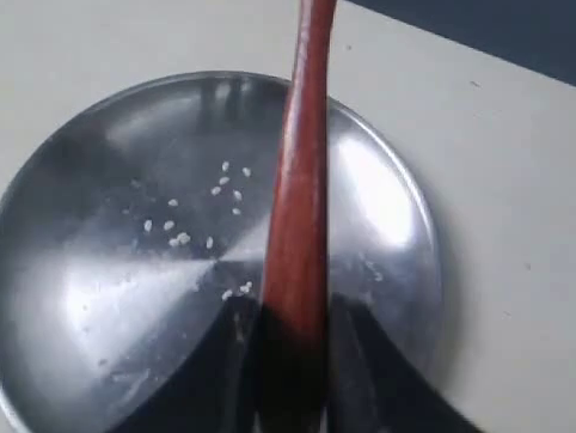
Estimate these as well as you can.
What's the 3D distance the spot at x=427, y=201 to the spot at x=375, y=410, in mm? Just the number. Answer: 231
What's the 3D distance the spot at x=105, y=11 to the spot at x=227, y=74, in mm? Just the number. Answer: 103
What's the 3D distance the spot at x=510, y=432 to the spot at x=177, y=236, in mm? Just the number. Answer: 165
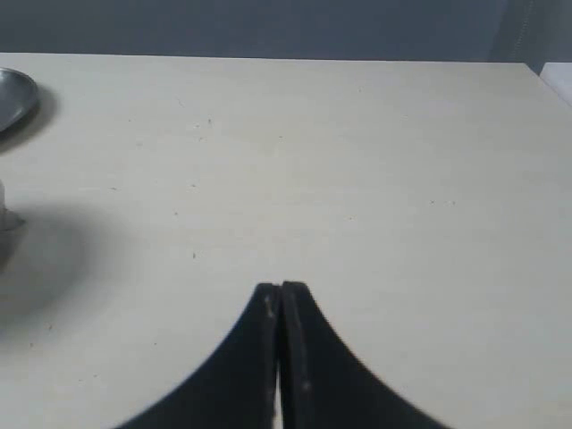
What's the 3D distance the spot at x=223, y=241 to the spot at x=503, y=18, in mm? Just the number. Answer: 824
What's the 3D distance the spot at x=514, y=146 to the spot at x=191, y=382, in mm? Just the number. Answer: 493
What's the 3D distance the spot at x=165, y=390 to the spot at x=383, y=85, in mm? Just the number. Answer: 458
